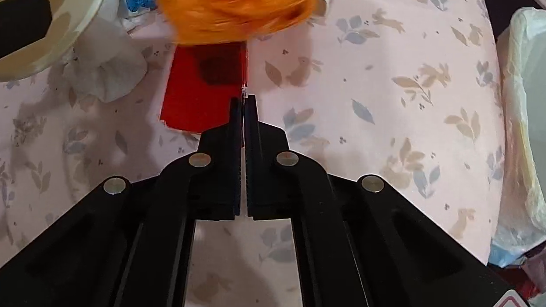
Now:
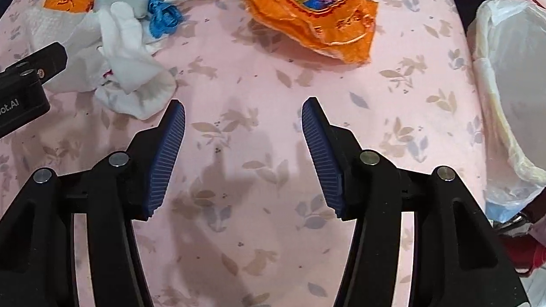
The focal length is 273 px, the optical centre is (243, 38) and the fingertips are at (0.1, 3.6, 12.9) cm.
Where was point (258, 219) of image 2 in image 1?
[215, 238]
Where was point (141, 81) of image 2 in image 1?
[104, 58]
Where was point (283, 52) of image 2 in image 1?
[277, 42]
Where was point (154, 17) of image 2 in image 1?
out of view
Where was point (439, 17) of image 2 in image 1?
[469, 21]
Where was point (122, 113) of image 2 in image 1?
[88, 93]
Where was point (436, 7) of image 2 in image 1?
[466, 9]
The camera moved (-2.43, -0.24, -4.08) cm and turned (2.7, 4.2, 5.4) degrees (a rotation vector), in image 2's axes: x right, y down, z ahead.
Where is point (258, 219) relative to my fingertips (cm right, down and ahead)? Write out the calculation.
In image 1: (215, 238)
Lens distortion: too large to triangulate
Depth by eye ≈ 16.1 cm
Right of the camera ≈ 1.0 cm
Down from the camera ≈ 12.7 cm
From the fingertips = (right, down, depth) − fingertips = (1.0, 12.7, 16.1) − (0.1, 3.6, 12.9) = (0.9, 9.1, 3.2) cm
Would the fingertips close on that exact spot? no
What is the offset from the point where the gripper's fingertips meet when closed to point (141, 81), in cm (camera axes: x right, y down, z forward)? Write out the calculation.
In image 1: (104, 58)
Lens distortion: too large to triangulate
Depth by eye ≈ 20.6 cm
Right of the camera ≈ -8.2 cm
Down from the camera ≈ 3.4 cm
From the fingertips = (right, down, depth) − fingertips = (-8.2, 3.4, 20.6) − (0.1, 3.6, 12.9) = (-8.3, -0.2, 7.7) cm
Would the fingertips close on that exact spot? no
